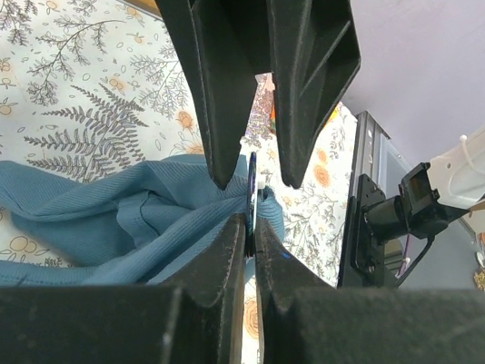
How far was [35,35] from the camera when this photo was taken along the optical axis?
326 millimetres

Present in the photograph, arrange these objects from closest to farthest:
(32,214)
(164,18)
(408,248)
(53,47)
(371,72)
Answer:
1. (164,18)
2. (32,214)
3. (53,47)
4. (408,248)
5. (371,72)

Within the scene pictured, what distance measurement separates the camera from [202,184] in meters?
0.238

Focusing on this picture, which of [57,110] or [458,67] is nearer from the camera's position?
[57,110]

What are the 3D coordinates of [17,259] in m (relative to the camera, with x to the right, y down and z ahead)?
(-0.154, 0.053, 0.247)

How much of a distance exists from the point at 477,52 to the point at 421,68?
0.093m

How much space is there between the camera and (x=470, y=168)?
0.405m

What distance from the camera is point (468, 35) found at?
1.960ft

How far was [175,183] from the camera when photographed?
0.824 feet

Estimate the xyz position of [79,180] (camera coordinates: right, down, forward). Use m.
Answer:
(-0.135, -0.002, 0.298)

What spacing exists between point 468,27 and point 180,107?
1.717 ft

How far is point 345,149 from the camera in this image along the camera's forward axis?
25.02 inches

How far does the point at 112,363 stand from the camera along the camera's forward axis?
1.18 inches

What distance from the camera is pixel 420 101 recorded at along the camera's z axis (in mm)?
709

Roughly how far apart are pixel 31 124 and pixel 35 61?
6.5 centimetres

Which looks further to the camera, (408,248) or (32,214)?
(408,248)

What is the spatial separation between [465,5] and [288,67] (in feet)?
2.003
